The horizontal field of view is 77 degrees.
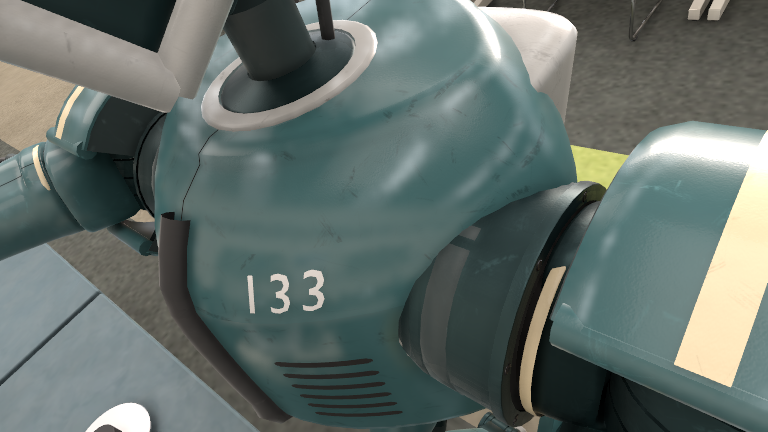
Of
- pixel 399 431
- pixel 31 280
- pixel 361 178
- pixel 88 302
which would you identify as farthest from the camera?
pixel 31 280

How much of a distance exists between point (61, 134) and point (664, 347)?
1.367ft

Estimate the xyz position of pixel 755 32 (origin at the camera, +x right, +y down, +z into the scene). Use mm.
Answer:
(1457, -720, 1896)

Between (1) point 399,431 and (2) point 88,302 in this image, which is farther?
(2) point 88,302

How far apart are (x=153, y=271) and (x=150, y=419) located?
160.7 cm

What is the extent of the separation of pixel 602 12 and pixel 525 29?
247.3cm

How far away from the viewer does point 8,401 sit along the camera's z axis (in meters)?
0.700

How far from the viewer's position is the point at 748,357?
0.113 meters

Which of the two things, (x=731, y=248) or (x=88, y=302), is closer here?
(x=731, y=248)

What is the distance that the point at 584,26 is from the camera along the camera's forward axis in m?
2.299

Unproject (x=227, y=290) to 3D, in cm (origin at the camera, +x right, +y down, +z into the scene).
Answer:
(-7.4, 3.5, 22.8)

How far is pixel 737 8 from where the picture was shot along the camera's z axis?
203.3cm

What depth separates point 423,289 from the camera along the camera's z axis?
20.5cm

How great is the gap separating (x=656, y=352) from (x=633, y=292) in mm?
16

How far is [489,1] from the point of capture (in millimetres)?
2727

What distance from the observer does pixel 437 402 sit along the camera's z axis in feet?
0.901

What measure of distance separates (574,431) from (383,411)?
105 mm

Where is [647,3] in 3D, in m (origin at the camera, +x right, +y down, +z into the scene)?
(1.236, -0.996, 2.267)

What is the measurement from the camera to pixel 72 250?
2351mm

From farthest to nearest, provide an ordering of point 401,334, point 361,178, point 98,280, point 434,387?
point 98,280, point 434,387, point 401,334, point 361,178

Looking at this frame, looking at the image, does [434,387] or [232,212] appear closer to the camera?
[232,212]

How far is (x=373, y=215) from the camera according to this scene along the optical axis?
202 millimetres

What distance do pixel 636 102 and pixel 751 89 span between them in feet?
1.182
